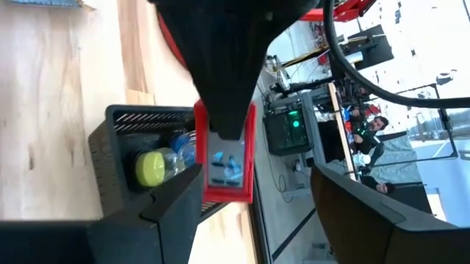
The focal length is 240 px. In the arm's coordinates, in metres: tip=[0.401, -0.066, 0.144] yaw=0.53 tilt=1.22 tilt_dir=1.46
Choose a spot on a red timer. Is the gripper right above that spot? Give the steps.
Red timer: at (225, 156)
Going straight down, the gripper lands at: (73, 207)
Offset right in the picture ≈ 0.011 m
Offset up in the picture ≈ 0.018 m
Picture right, in the arm's axes = (cos(yaw), sin(yaw)) = (cos(0.53), sin(0.53)) = (0.863, 0.506)
Picture up, in the arm's axes = (-sin(yaw), cos(yaw)) = (-0.506, 0.863)
Move = offset right * picture right + offset up * picture up = 0.011 * (0.863, 0.506) + 0.018 * (-0.506, 0.863) = (0.000, 0.021) m
Goal = tip + move = (0.401, -0.066) + (0.000, 0.021) = (0.401, -0.045) m
Length of the move = sqrt(0.000^2 + 0.021^2) = 0.021 m
Lined up (within 0.02 m)? 0.021 >= 0.02, so no
